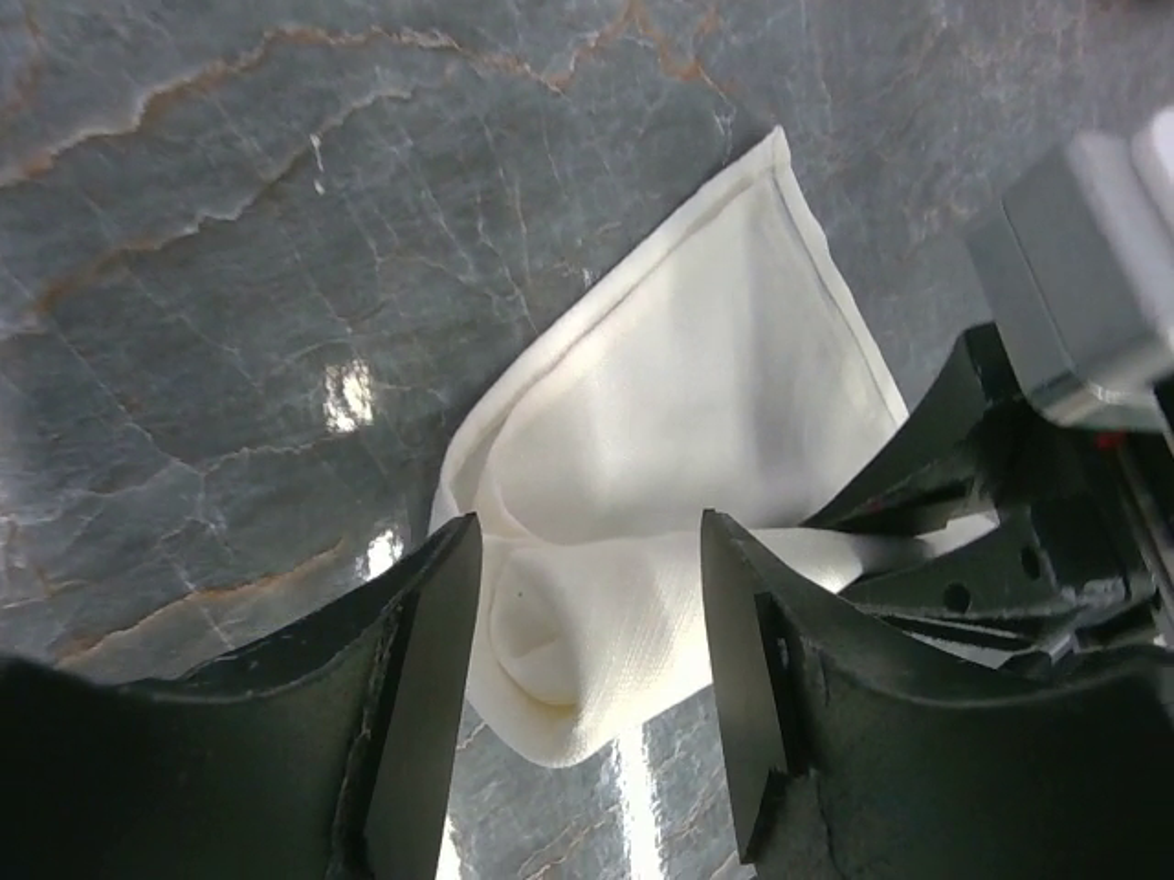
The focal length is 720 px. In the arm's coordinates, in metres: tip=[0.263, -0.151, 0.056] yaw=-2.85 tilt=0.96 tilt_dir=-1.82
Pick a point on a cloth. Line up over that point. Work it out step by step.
Cloth: at (716, 376)
Spot straight below the gripper: (479, 499)
Offset right in the picture: about 0.088 m
Offset up in the picture: about 0.031 m
Picture right, in the arm's axes = (cos(yaw), sin(yaw)) = (cos(-2.85), sin(-2.85)) = (-0.958, -0.287)
Picture up, in the arm's axes = (-sin(yaw), cos(yaw)) = (0.287, -0.958)
Move = offset right * picture right + offset up * picture up = 0.088 * (-0.958, -0.287) + 0.031 * (0.287, -0.958) = (-0.075, -0.055) m
New position = tip + move = (0.263, -0.151) + (-0.075, -0.055) = (0.188, -0.206) m
Distance to move = sqrt((-0.075)^2 + (-0.055)^2) = 0.093 m
Already lined up (within 0.02 m)? 0.093 >= 0.02, so no
